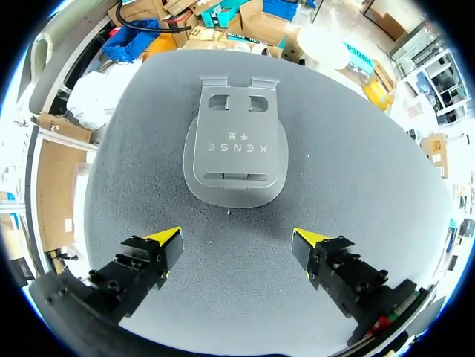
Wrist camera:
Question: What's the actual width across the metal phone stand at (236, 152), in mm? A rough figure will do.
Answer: approx. 84mm

